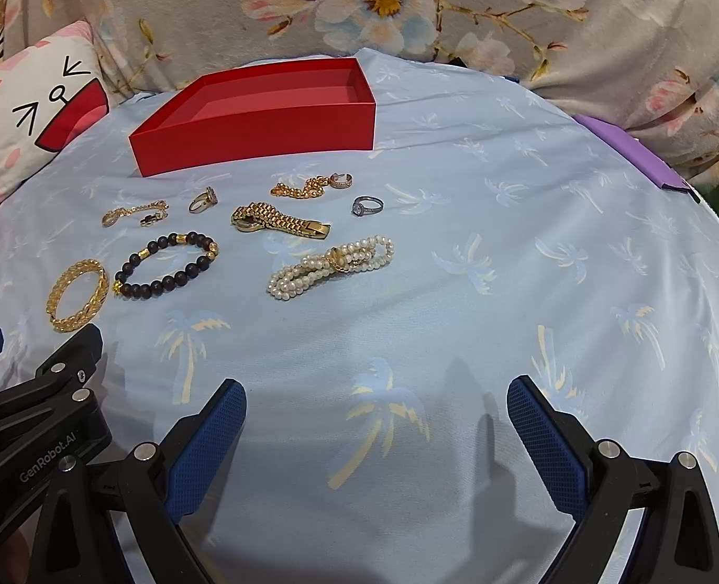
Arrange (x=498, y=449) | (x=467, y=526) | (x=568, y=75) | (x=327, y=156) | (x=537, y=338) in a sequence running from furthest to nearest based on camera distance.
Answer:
(x=568, y=75) > (x=327, y=156) > (x=537, y=338) > (x=498, y=449) > (x=467, y=526)

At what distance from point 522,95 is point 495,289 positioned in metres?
0.485

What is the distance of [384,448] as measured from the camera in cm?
11.5

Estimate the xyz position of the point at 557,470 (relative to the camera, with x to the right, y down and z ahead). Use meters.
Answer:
(0.053, 0.049, 0.066)

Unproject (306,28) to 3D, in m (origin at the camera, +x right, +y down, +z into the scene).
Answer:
(-0.109, -0.494, 0.455)

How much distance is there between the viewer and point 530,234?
20.9 centimetres

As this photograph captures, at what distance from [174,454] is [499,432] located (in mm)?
119

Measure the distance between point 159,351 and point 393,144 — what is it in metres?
0.268

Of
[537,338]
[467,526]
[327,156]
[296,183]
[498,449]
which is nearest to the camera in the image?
[467,526]

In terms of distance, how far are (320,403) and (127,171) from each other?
0.347 metres

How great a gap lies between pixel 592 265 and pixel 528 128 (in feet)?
0.951

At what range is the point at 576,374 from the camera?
0.442ft

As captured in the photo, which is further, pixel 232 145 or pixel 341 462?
pixel 232 145

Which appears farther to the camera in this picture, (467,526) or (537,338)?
(537,338)

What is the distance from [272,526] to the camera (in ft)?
0.303

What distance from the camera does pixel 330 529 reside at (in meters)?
0.093

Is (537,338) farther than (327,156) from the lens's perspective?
No

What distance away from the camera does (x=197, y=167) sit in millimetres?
269

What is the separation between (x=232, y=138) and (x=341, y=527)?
29.5 cm

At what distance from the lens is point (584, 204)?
0.247m

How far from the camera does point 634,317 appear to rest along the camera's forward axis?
6.15 inches

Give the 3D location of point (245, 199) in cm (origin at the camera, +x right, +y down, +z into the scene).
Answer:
(-8.8, -7.0, 23.1)

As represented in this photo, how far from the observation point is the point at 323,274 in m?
0.169
